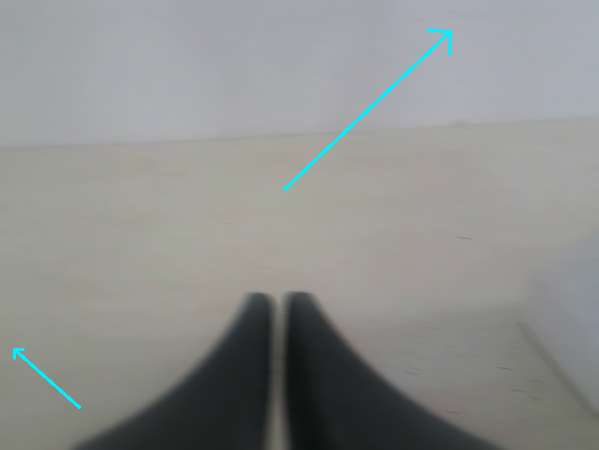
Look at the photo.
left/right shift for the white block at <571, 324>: right by 17.2 cm
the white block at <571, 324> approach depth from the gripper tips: 15.8 cm
